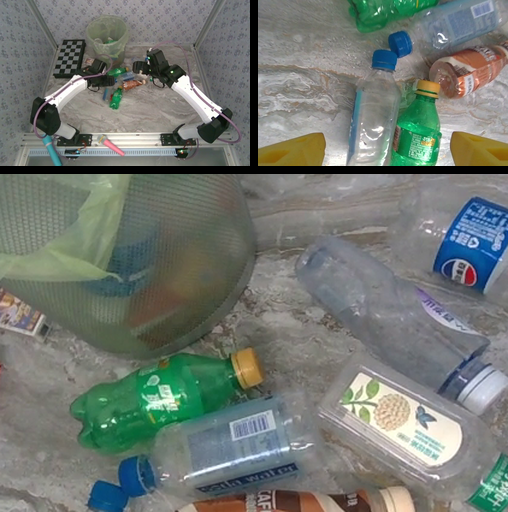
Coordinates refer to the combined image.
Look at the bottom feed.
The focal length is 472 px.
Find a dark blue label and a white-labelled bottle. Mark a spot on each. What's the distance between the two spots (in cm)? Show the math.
Dark blue label: pixel (493, 249), depth ≈ 32.4 cm
White-labelled bottle: pixel (400, 419), depth ≈ 29.9 cm
Offset in the image plane ≈ 13.9 cm
Depth offset = 32.4 − 29.9 = 2.5 cm
Distance = √(offset in the image plane² + depth offset²) = √(13.9² + 2.5²) = 14.1 cm
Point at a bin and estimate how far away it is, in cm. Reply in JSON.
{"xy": [144, 257], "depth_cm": 31.8}
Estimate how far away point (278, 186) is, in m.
0.474
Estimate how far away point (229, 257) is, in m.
0.397
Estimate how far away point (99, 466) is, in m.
0.432
